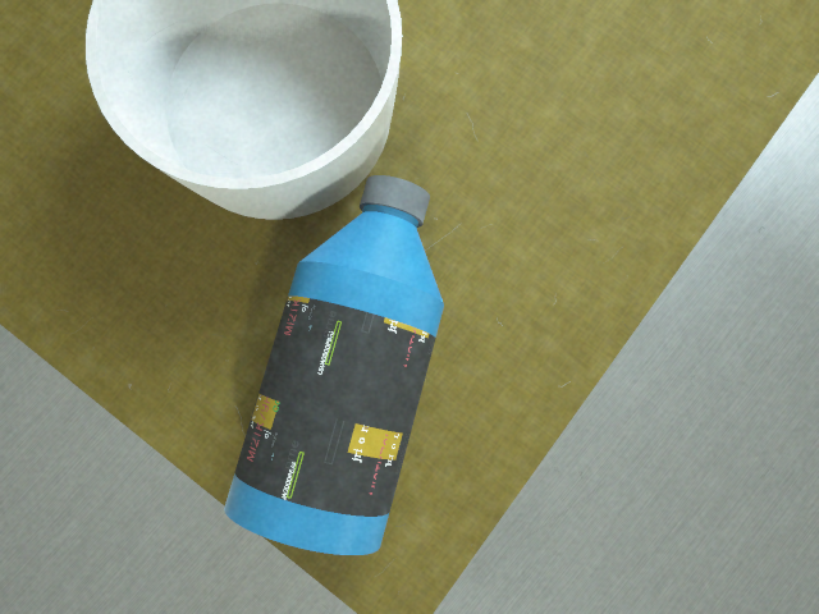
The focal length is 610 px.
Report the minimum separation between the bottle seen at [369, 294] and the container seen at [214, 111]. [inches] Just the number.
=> 0.3
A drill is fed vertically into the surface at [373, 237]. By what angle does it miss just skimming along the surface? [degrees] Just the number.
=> 55
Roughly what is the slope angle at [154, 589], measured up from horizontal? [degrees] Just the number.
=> 0
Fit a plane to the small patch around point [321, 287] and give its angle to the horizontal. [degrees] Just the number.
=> 28
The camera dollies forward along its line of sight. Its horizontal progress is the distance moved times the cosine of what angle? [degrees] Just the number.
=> 82
